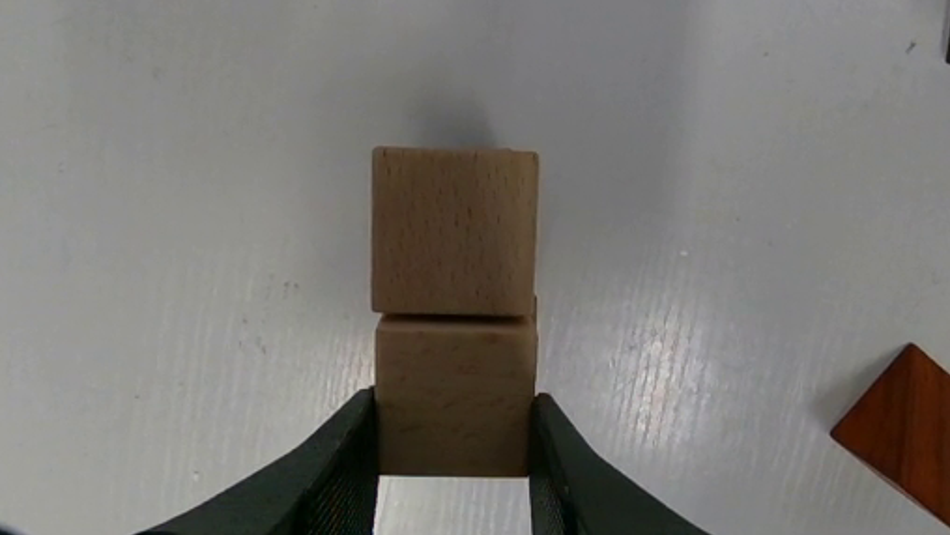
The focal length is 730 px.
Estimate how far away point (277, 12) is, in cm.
22.1
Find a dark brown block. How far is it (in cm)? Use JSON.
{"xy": [907, 425], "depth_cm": 22.7}
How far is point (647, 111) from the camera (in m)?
0.230
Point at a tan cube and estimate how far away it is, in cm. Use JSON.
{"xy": [455, 210], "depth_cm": 13.5}
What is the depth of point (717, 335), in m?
0.244
